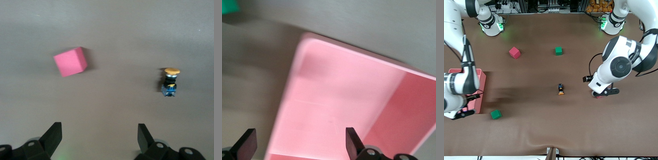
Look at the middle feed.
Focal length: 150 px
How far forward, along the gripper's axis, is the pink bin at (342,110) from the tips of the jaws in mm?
161 millimeters
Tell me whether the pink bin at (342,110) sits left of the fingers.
No
